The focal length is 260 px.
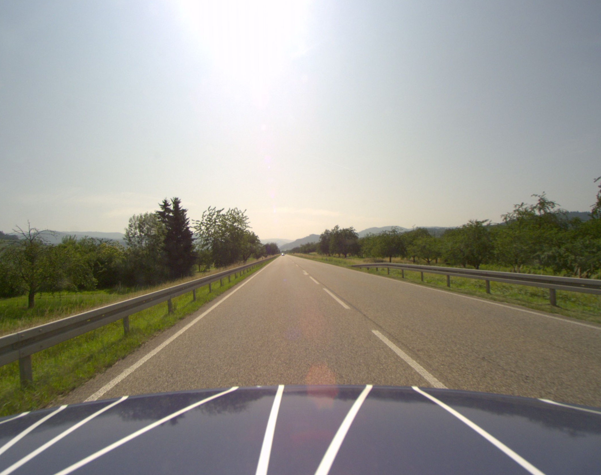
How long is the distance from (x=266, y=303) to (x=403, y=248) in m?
51.2

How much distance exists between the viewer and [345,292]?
10.6 m

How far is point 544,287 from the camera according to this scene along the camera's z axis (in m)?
6.91

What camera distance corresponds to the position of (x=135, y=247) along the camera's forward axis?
38865 millimetres

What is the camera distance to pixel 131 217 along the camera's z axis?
126 ft

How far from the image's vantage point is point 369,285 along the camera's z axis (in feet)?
41.0

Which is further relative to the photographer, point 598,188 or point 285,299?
point 598,188

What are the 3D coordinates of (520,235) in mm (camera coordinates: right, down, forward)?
(19556, -46, 25003)

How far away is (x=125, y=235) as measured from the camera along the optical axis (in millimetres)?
37898

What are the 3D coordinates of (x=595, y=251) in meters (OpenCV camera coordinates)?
(20.73, 1.04, 20.10)

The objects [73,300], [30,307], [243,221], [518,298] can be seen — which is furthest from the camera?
[243,221]

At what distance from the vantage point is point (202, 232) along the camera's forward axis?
34701mm

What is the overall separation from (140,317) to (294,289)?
24.7ft

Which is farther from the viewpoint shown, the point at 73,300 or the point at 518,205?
the point at 518,205

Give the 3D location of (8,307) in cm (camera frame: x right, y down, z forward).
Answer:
(-2607, 622, 2081)

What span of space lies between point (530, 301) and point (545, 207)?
4566 cm

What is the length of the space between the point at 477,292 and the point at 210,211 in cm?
3233

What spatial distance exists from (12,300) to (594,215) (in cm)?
6956

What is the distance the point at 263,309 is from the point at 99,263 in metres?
37.7

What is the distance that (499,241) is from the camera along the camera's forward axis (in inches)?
1034

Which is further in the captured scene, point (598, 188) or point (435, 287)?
point (598, 188)

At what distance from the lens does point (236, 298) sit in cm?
973

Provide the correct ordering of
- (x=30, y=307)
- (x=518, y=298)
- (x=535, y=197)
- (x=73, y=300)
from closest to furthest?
(x=518, y=298), (x=30, y=307), (x=73, y=300), (x=535, y=197)
